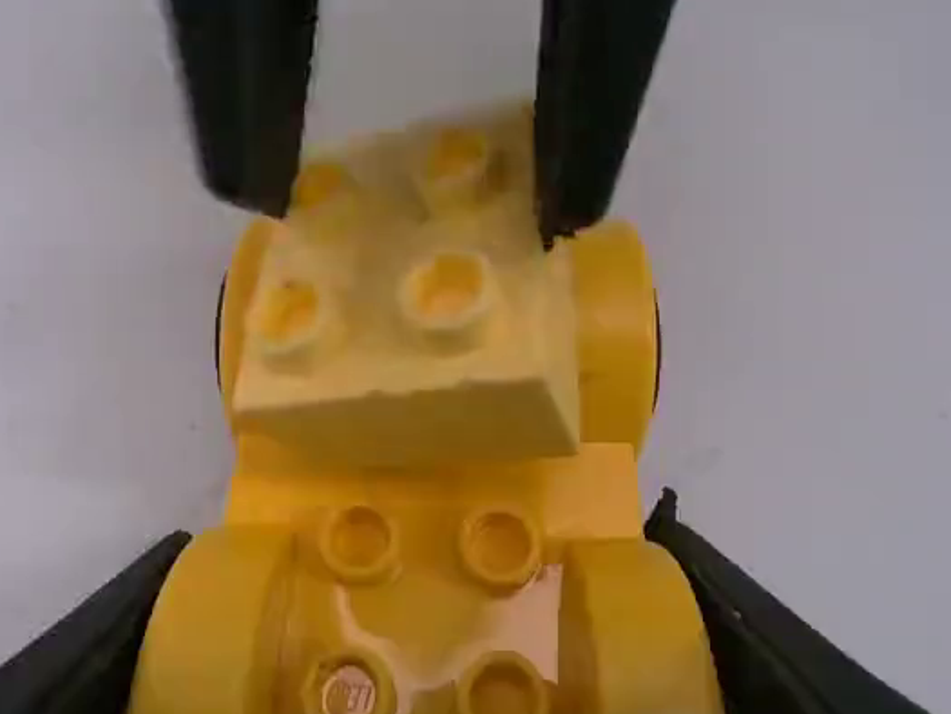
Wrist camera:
side shift to align with the pale yellow block seen at 406,321 - left 2 mm
Cam view up-or-down from the gripper's centerline for the pale yellow block seen at 406,321 - up
lens-to-pale yellow block seen at 406,321 distance - 67 mm
